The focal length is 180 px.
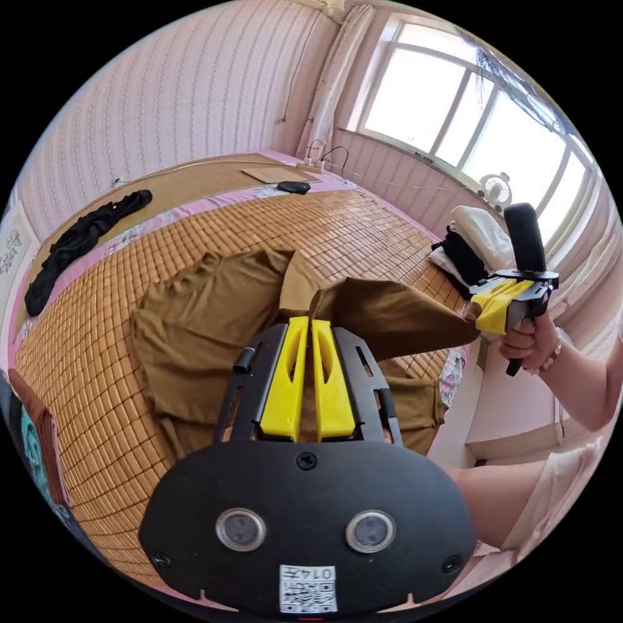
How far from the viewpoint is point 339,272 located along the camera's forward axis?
21.82 inches

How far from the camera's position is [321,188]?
37.88 inches

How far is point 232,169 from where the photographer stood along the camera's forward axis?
36.96 inches

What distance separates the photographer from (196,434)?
0.775 feet

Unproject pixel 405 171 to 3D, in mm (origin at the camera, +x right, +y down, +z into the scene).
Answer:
(841, -1331, 1212)

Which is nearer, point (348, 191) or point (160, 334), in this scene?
point (160, 334)

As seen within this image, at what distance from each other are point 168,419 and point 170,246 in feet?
1.70

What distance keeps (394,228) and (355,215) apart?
0.23m

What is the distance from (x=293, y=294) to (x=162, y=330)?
0.32 meters

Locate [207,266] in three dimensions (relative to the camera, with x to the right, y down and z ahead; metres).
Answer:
(-0.290, -0.140, 0.443)

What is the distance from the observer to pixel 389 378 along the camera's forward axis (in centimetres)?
35.8

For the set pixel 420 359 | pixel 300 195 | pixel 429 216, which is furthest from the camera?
pixel 429 216

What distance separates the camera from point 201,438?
0.24 metres

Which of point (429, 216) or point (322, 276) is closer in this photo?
point (322, 276)

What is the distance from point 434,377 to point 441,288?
448mm

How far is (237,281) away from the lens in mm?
445

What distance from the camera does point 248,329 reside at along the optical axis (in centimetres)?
36.6

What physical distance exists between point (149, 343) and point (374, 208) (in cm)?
121.9

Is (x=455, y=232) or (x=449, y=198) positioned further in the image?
(x=449, y=198)

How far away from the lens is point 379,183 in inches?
56.84

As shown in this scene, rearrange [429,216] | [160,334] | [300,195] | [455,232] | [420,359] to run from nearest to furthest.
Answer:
[160,334], [420,359], [455,232], [300,195], [429,216]

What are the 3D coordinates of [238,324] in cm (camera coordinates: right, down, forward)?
(-15.9, 1.6, 37.0)

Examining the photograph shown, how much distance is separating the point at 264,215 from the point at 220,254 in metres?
0.29
